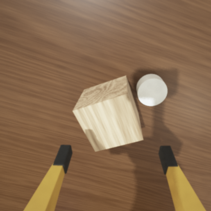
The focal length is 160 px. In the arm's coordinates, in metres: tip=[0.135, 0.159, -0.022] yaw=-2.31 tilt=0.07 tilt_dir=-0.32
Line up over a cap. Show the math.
Cap: pixel (151, 89)
Spot straight below the gripper: (116, 119)
Error right in the picture ≈ 0.041 m
Error up in the picture ≈ 0.019 m
Picture right, in the arm's axes = (cos(yaw), sin(yaw)) = (cos(-2.31), sin(-2.31)) = (-0.674, -0.739)
Picture up, in the arm's axes = (-sin(yaw), cos(yaw)) = (0.739, -0.674)
Move = error right × picture right + error up × picture up = 0.041 × (-0.674, -0.739) + 0.019 × (0.739, -0.674) = (-0.014, -0.043) m
Target = tip + move = (0.135, 0.159) + (-0.014, -0.043) = (0.121, 0.116) m
Length of the move = √((-0.014)² + (-0.043)²) = 0.045 m
Lined up already (within 0.02 m)? 0.045 ≥ 0.02, so no
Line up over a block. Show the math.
Block: pixel (109, 114)
Spot straight below the gripper: (116, 119)
Error right in the picture ≈ -0.008 m
Error up in the picture ≈ 0.006 m
Picture right, in the arm's axes = (cos(yaw), sin(yaw)) = (cos(-2.31), sin(-2.31)) = (-0.674, -0.739)
Picture up, in the arm's axes = (-sin(yaw), cos(yaw)) = (0.739, -0.674)
Move = error right × picture right + error up × picture up = -0.008 × (-0.674, -0.739) + 0.006 × (0.739, -0.674) = (0.010, 0.002) m
Target = tip + move = (0.135, 0.159) + (0.010, 0.002) = (0.145, 0.161) m
Length of the move = √(0.010² + 0.002²) = 0.010 m
Lined up already (within 0.02 m)? 0.010 < 0.02, so yes
